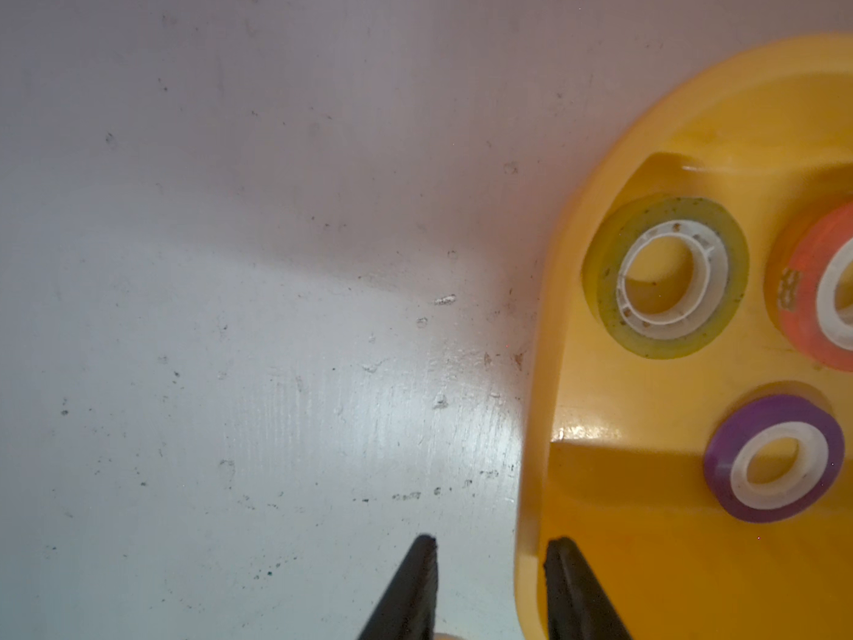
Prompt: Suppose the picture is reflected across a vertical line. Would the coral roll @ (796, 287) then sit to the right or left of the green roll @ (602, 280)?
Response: Left

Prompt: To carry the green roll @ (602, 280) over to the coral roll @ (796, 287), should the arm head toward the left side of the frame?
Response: No

